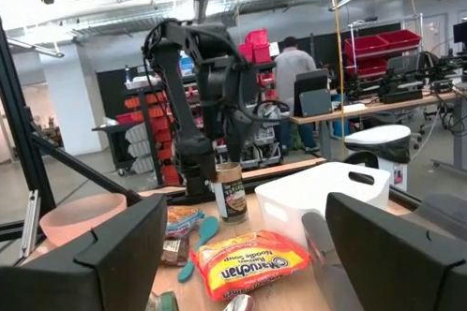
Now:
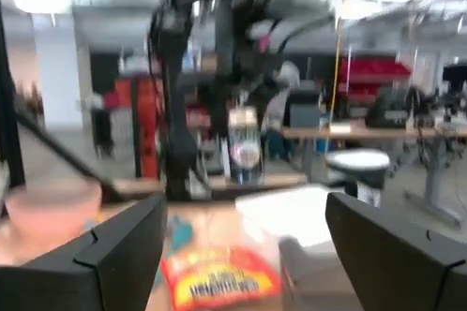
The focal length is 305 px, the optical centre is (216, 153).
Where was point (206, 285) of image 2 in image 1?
[237, 267]
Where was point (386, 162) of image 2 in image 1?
[408, 134]
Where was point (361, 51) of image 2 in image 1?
[363, 26]
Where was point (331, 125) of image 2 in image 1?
[344, 105]
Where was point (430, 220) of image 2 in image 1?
[463, 185]
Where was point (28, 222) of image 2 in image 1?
[61, 239]
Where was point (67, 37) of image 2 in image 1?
[73, 67]
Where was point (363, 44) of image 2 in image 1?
[364, 19]
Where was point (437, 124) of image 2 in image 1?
[455, 85]
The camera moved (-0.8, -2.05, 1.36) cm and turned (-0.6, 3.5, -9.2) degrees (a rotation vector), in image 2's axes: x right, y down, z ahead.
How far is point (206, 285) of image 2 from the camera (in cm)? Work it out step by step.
Match in image 1: (237, 267)
Lens distortion: small
With the camera's turn undone = (237, 267) rotated by (0.6, -3.5, 9.2) degrees = (200, 264)
Disparity in y = 264 − 285 = -21 px
Pixels from centre = 264 − 153 = 111 px
Depth = (focal length × move down − pixels from centre × move ahead) ÷ disparity = (305 × (-2.05) − 111 × 1.36) ÷ (-21) = (-625.25 − 150.96) ÷ (-21) = -776.21 ÷ (-21) = 37.0 cm
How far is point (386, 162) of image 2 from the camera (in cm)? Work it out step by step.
Match in image 1: (408, 134)
Lens distortion: small
With the camera's turn undone = (408, 134) rotated by (0.6, -3.5, 9.2) degrees = (384, 160)
Disparity in x = 384 − 386 = -2 px, too small to triangulate
Depth ≈ 210.9 cm
